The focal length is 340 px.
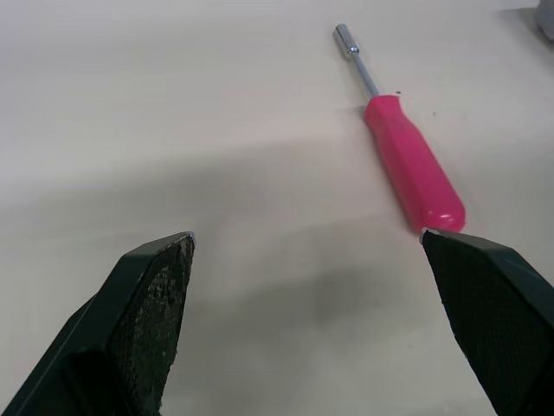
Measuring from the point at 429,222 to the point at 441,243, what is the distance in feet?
0.19

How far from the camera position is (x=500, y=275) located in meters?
0.07

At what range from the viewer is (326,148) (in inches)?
6.82

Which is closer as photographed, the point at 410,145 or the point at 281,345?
the point at 281,345

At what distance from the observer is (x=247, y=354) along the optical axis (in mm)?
115

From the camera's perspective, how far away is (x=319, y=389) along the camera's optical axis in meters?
0.11

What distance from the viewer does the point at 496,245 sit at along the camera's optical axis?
0.08 metres

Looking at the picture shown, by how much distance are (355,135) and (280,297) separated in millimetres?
97

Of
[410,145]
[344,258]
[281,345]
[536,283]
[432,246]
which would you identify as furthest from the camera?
[410,145]

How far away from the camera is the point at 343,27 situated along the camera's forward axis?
23.3cm

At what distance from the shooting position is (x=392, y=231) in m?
0.15

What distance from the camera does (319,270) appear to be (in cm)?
13.8

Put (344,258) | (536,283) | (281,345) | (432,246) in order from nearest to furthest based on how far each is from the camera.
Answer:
(536,283), (432,246), (281,345), (344,258)

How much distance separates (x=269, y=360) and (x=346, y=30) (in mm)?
213

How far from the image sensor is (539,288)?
0.207ft

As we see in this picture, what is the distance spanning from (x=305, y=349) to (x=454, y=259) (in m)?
0.06

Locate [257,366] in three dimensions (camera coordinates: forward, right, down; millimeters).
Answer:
(113, -7, 52)

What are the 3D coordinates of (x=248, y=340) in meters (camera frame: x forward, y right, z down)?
(0.119, -0.011, 0.046)

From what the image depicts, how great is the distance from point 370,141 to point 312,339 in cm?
10.8

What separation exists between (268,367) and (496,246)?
0.257 ft

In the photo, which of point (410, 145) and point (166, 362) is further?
point (410, 145)

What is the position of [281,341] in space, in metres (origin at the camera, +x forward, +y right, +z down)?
(0.121, 0.001, 0.047)
